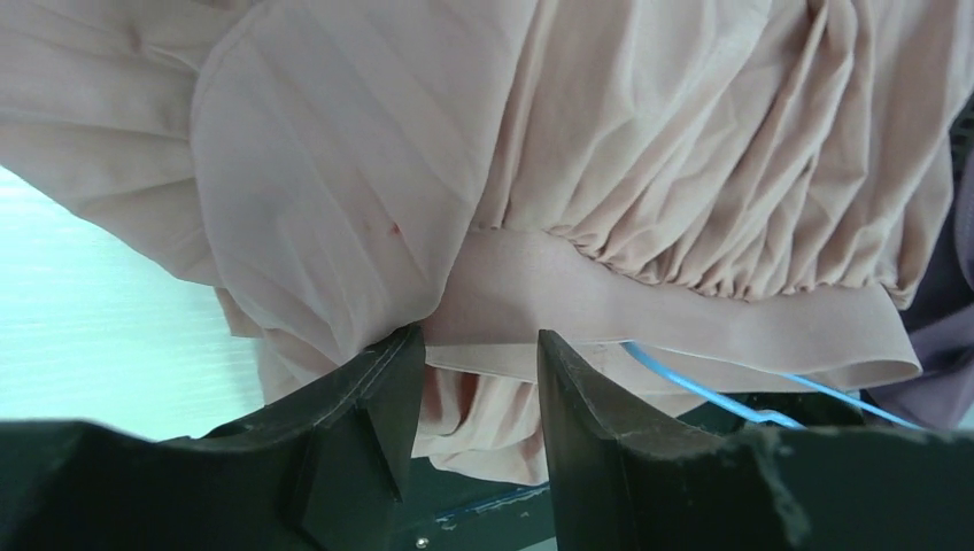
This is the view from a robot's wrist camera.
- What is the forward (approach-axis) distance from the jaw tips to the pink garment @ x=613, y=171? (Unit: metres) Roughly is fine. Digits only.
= 0.04
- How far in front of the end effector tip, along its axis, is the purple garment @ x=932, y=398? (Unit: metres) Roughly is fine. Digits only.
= 0.06
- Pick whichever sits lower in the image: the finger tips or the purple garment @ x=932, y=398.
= the purple garment @ x=932, y=398
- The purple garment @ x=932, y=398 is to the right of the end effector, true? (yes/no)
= yes
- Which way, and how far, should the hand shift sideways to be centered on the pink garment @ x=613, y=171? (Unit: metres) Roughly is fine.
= right 0.04
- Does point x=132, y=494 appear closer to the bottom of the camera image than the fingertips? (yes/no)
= yes
